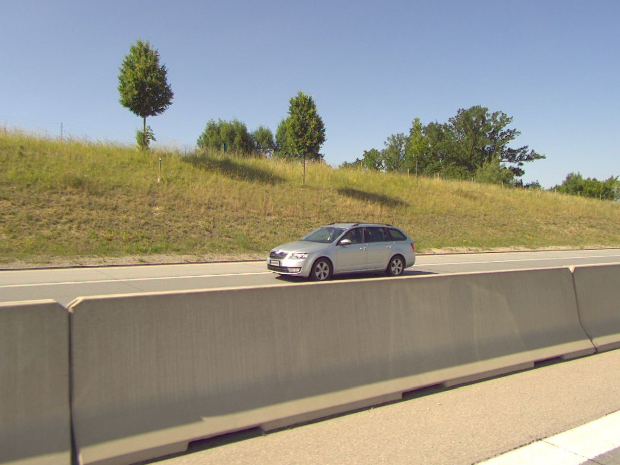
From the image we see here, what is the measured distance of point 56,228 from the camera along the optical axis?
709 inches

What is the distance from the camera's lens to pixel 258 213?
2469cm

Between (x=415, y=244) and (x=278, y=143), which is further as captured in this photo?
(x=278, y=143)

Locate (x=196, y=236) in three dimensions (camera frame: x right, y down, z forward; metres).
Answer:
(-4.80, 0.18, 20.47)

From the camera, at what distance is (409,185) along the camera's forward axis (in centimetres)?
3823

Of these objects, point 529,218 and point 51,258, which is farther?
point 529,218

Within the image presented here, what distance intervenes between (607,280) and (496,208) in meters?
32.9

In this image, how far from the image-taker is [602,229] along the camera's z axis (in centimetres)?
4270

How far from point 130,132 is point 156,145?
1.73 meters

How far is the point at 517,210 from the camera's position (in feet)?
129

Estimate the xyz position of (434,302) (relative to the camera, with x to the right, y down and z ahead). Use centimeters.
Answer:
(121, 65, 508)

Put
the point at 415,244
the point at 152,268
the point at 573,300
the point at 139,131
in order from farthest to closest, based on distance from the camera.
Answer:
the point at 139,131 → the point at 415,244 → the point at 152,268 → the point at 573,300

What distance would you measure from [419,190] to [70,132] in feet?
78.2

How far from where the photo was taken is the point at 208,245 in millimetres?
20045

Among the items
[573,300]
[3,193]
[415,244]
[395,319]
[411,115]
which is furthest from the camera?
[411,115]

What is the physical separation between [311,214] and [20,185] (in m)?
14.1

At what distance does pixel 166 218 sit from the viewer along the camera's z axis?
70.1 ft

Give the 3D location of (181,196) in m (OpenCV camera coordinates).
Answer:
(-6.22, -1.69, 23.43)

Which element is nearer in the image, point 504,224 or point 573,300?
point 573,300

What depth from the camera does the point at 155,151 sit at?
28072 millimetres

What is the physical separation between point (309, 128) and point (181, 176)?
8.27 meters

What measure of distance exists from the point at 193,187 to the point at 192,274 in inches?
507

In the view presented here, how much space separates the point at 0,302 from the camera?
26.7 ft
